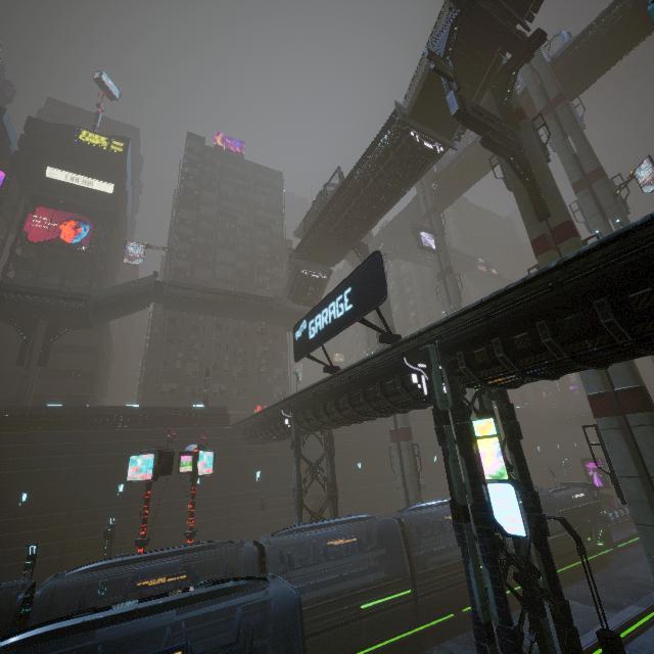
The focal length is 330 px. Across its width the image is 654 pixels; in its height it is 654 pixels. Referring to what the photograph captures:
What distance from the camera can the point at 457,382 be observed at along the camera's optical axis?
11375mm

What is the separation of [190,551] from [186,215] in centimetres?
4778

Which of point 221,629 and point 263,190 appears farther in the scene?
point 263,190

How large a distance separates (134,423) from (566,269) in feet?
110

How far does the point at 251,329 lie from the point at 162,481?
2496 cm

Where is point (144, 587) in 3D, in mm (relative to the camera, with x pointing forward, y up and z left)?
(12656, -10066, 7060)

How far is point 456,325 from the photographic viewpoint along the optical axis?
1100 cm

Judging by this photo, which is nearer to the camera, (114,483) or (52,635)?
(52,635)

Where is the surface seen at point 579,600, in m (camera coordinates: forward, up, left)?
(20.50, -17.14, -15.86)

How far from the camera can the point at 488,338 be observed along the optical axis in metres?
10.0

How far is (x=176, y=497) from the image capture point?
94.6 ft

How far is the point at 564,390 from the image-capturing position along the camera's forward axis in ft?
240

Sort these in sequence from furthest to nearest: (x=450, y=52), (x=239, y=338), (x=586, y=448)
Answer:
(x=586, y=448) > (x=239, y=338) > (x=450, y=52)

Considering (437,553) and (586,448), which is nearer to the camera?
(437,553)

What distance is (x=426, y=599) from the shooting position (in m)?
17.7

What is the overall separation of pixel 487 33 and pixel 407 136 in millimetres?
6765

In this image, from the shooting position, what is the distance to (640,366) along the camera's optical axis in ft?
261

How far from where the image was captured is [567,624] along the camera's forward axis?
386 inches

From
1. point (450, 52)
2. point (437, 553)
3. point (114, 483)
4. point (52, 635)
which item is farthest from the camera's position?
point (114, 483)

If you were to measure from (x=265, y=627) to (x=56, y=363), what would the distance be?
3685 centimetres

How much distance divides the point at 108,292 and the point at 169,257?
18671 millimetres

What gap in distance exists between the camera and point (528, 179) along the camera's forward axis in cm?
1928

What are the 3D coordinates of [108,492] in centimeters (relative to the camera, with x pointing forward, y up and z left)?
(2680, -1352, 1788)
